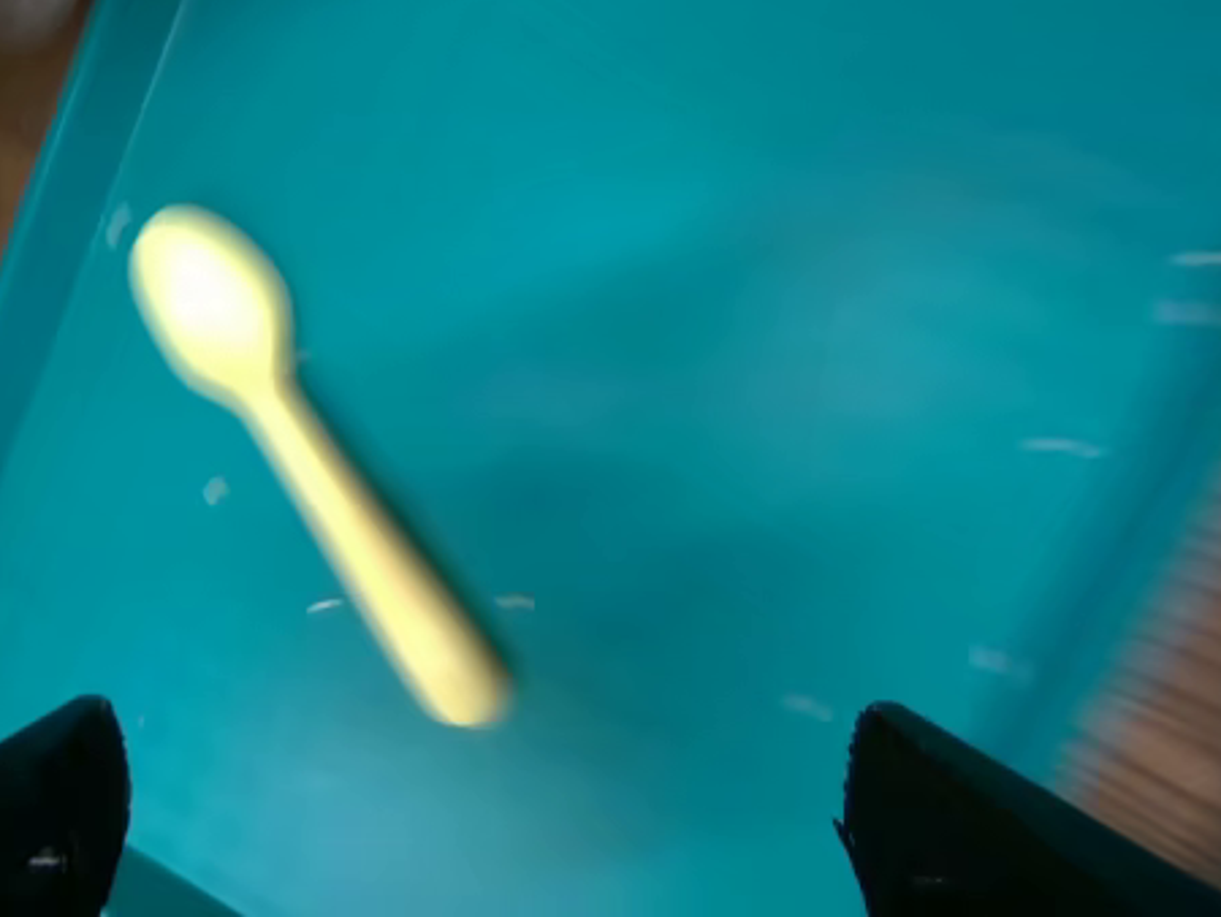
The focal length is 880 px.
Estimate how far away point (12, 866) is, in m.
0.074
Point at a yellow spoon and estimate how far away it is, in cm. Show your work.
Location: (210, 291)
Endpoints: (162, 213), (453, 722)
Span in the image = √((453 - 162)² + (722 - 213)²) = 586 px
True span ≈ 15.9 cm
Distance from the camera = focal length × true span / span in the image = 880 × 15.9 / 586 = 23.9 cm
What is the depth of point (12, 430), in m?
0.265
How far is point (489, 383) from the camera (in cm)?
23.6
